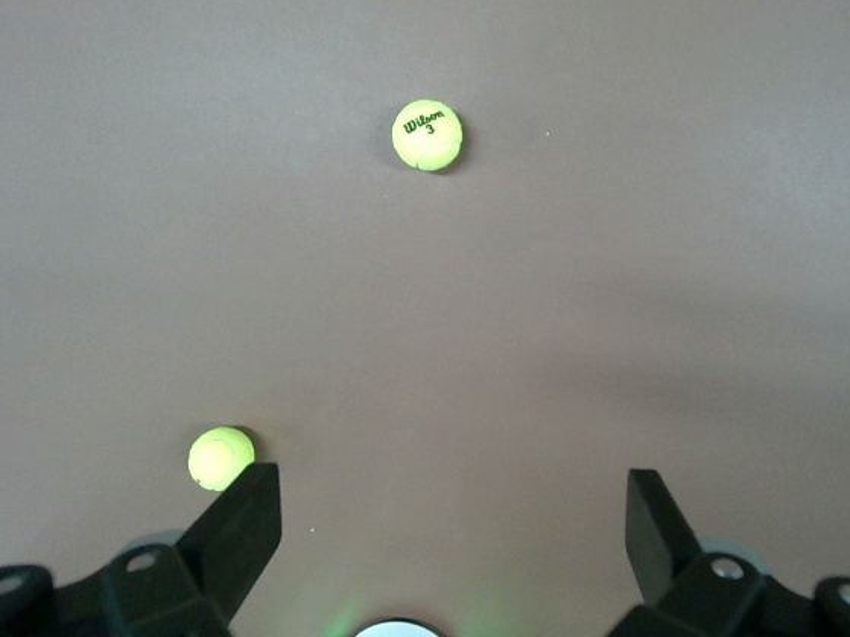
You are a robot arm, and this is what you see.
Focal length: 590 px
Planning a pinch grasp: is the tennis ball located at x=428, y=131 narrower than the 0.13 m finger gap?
yes
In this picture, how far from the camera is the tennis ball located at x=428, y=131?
It's roughly 22.2 in from the lens.
